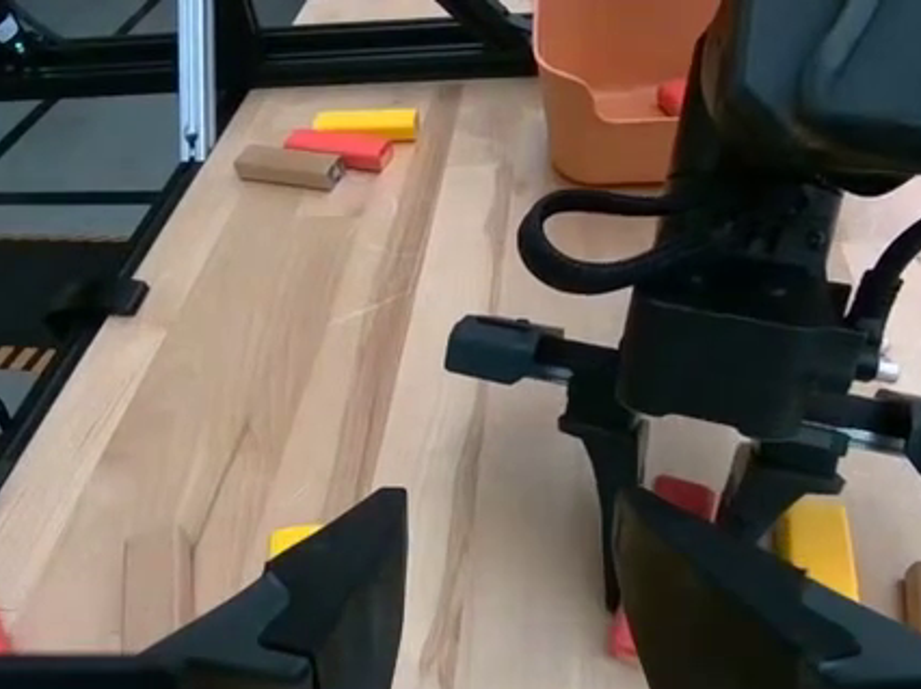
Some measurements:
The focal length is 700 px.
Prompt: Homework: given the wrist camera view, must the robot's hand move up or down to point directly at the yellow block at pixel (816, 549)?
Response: down

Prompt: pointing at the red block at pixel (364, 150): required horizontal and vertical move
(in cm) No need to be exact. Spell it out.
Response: left seven centimetres and up four centimetres

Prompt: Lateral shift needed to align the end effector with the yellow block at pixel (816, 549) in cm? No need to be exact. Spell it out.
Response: right twelve centimetres

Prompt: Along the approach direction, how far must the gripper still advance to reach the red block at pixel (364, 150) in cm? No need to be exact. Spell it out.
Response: forty-one centimetres

